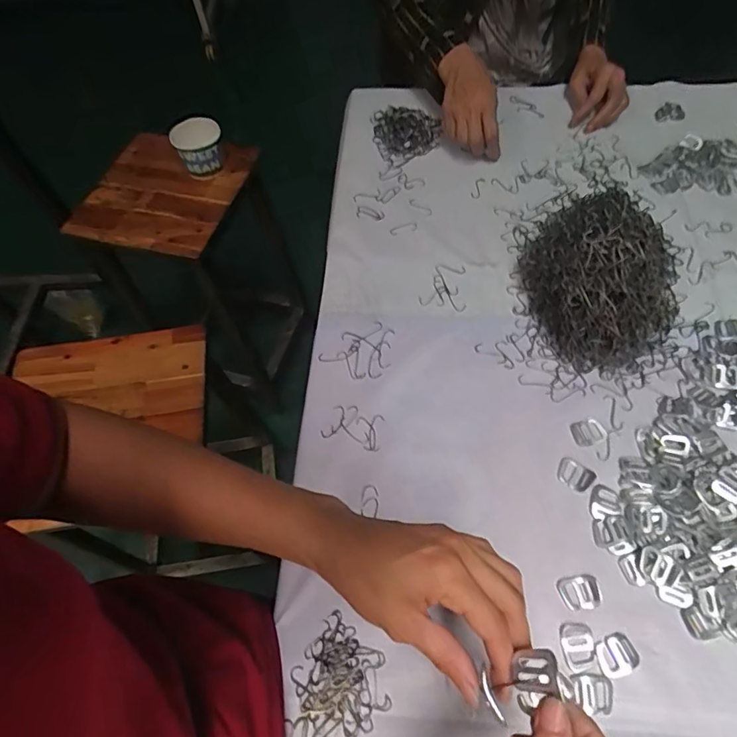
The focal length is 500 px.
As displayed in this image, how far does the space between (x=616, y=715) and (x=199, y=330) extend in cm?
70.5

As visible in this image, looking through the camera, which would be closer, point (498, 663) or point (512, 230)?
point (498, 663)

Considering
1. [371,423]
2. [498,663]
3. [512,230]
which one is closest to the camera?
[498,663]

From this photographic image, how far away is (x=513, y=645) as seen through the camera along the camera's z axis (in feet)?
0.880

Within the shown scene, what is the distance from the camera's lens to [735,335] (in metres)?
0.553

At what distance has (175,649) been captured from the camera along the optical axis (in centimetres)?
29.9

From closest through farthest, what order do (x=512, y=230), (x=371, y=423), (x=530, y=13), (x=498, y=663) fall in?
(x=498, y=663) → (x=371, y=423) → (x=512, y=230) → (x=530, y=13)

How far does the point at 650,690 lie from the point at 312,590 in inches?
11.27

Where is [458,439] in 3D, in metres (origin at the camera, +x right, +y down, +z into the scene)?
(0.092, 0.073, 0.508)

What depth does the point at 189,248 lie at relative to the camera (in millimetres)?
896

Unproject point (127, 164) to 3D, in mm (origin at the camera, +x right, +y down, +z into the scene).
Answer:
(-504, -428, 1041)

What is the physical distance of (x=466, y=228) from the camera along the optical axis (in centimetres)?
65.9

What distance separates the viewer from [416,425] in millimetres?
519

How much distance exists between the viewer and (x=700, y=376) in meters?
0.532

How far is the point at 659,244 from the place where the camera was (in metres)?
0.503

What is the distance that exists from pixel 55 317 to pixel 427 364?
1.460 metres

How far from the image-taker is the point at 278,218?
1266 millimetres

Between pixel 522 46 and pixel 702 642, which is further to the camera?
pixel 522 46

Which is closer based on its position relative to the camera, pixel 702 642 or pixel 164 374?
pixel 702 642

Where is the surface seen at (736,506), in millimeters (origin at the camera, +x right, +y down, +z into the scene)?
(332, 124, 449)

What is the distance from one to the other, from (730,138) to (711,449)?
52.5 cm

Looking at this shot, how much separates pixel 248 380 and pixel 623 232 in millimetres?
1056

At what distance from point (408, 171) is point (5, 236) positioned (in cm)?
101.5
